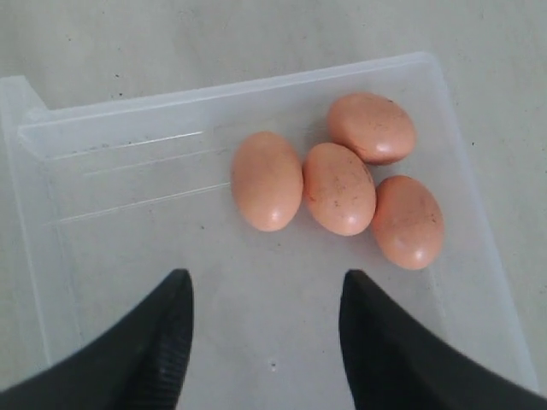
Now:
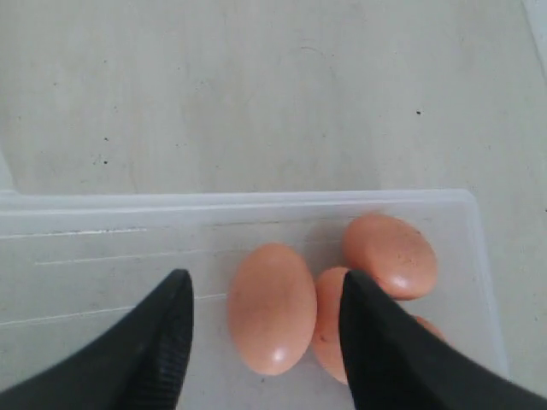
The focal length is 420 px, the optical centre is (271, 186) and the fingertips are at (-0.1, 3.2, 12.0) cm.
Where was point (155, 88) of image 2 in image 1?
[147, 25]
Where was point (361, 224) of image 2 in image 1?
[341, 104]
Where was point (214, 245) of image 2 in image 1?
[218, 145]
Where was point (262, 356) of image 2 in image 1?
[263, 217]
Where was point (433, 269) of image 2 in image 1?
[410, 131]
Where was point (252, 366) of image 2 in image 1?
[256, 226]
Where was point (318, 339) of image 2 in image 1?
[308, 200]
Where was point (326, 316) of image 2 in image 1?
[312, 181]
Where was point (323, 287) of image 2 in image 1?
[310, 160]
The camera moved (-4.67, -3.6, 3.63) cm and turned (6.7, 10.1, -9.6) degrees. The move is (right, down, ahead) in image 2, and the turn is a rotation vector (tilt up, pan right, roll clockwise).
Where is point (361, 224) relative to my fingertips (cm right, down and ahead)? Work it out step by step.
Same point in image 1: (341, 104)
Lens distortion: small
Corrected for the turn = (341, 104) rotated by (-6.7, -10.1, 9.6) degrees = (274, 161)
Parallax in x = 274 − 361 = -87 px
Pixels from centre = 274 − 271 = 3 px
Depth = (focal length × move right − pixels from centre × move ahead) / parallax = (420 × (-4.67) − 3 × 3.63) / (-87) = (-1961.4 − 10.89) / (-87) = -1972.29 / (-87) = 22.7 cm
Right of the camera = (x − centre x) × depth / focal length = (361 − 271) × 22.7 / 420 = 4.9 cm
Down from the camera = (y − centre y) × depth / focal length = (224 − 186) × 22.7 / 420 = 2.1 cm
Offset = (right, down, depth) − fingertips = (4.9, 2.1, 22.7) − (-0.1, 3.2, 12.0) = (5.0, -1.1, 10.7) cm
Between the fingers? no
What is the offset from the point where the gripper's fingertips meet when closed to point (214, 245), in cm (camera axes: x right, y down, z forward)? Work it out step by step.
Same point in image 1: (218, 145)
Lens distortion: small
Corrected for the turn = (218, 145) rotated by (-6.7, -10.1, 9.6) degrees = (145, 179)
Parallax in x = 145 − 214 = -69 px
Pixels from centre = 145 − 271 = -126 px
Depth = (focal length × move right − pixels from centre × move ahead) / parallax = (420 × (-4.67) − (-126) × 3.63) / (-69) = (-1961.4 − (-457.38)) / (-69) = -1504.02 / (-69) = 21.8 cm
Right of the camera = (x − centre x) × depth / focal length = (214 − 271) × 21.8 / 420 = -3.0 cm
Down from the camera = (y − centre y) × depth / focal length = (245 − 186) × 21.8 / 420 = 3.1 cm
Offset = (right, down, depth) − fingertips = (-3.0, 3.1, 21.8) − (-0.1, 3.2, 12.0) = (-2.9, -0.1, 9.8) cm
Between the fingers? no
